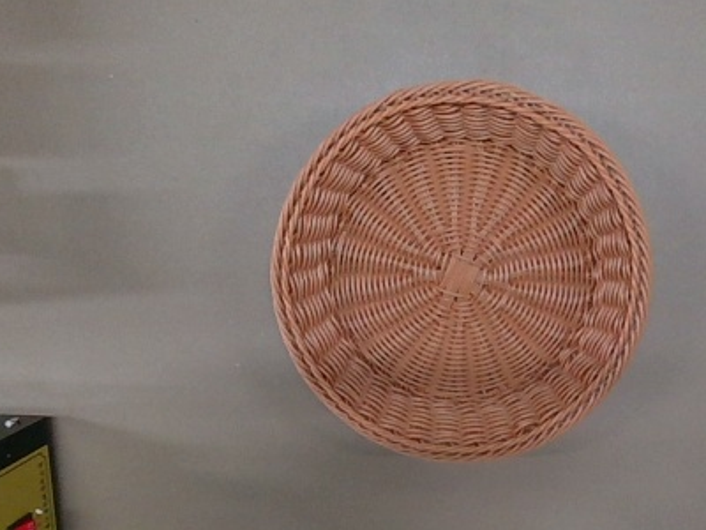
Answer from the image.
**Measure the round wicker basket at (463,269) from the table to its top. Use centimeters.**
5.9 cm

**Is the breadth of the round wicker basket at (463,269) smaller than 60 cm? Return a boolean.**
true

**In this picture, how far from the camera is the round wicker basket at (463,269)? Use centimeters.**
56.6 cm

